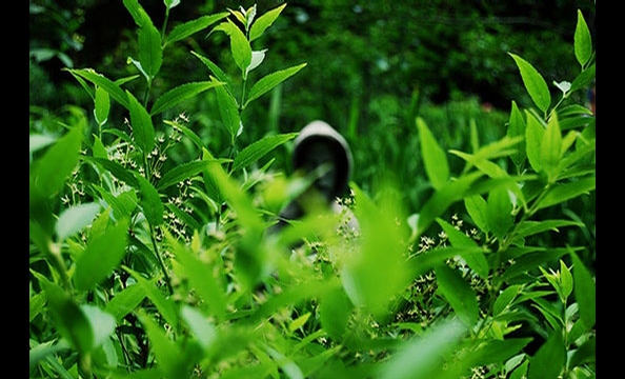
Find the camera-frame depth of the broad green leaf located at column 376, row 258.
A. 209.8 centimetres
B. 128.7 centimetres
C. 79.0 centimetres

C

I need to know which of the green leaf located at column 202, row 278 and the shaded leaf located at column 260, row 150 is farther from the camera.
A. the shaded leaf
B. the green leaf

A

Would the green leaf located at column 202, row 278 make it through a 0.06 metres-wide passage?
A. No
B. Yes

B

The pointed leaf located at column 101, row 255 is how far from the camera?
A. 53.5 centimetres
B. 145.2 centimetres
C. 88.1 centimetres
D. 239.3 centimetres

C

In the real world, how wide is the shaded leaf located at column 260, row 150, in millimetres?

19 millimetres

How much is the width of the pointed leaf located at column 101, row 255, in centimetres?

2.8 centimetres

